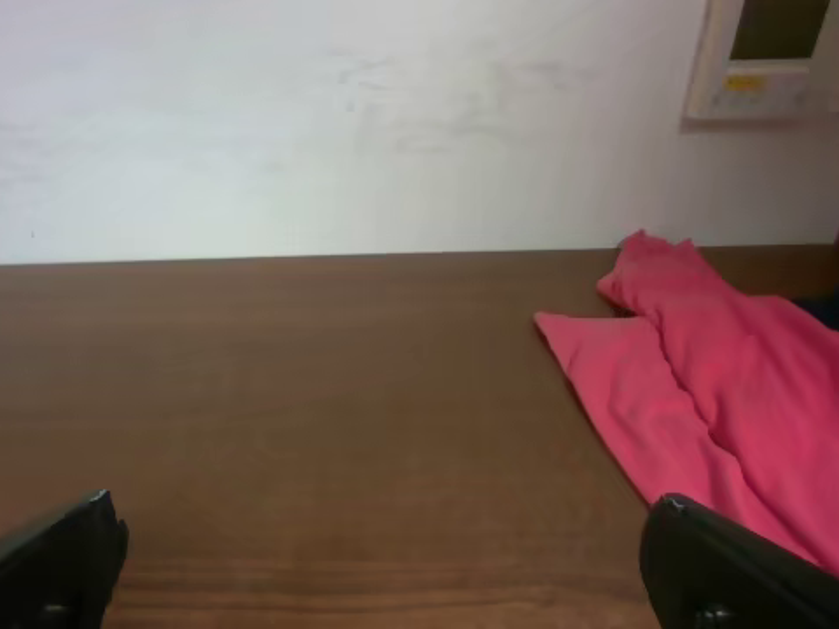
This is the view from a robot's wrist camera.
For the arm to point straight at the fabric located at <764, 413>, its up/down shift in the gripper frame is 13.3 cm down.
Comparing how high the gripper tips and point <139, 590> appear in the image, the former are higher.
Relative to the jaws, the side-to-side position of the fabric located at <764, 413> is 24.0 cm right.
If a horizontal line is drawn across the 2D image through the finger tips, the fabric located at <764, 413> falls above it.
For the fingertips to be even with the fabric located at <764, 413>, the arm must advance 22.6 cm.
